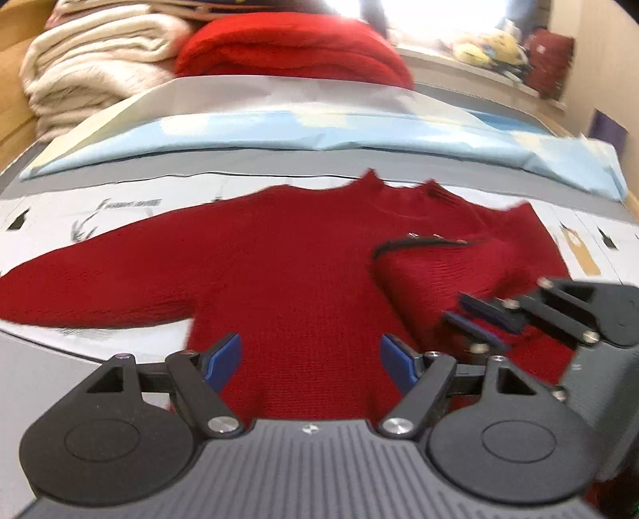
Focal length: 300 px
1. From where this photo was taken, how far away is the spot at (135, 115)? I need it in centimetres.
The spot at (135, 115) sits about 53.1 cm away.
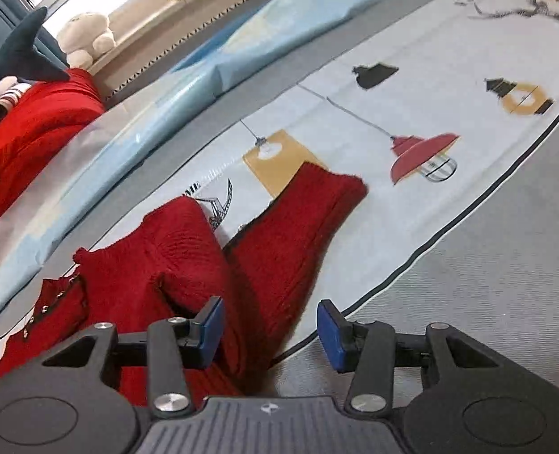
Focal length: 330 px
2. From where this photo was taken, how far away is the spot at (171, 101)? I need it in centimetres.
The spot at (171, 101) sits about 58.1 cm away.
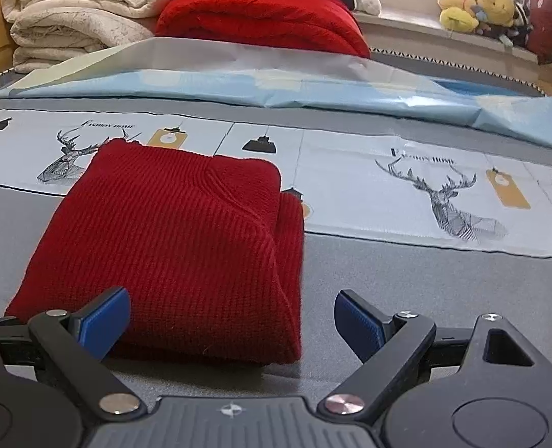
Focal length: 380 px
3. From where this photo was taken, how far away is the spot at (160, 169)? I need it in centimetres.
The spot at (160, 169) sits about 42.0 cm away.
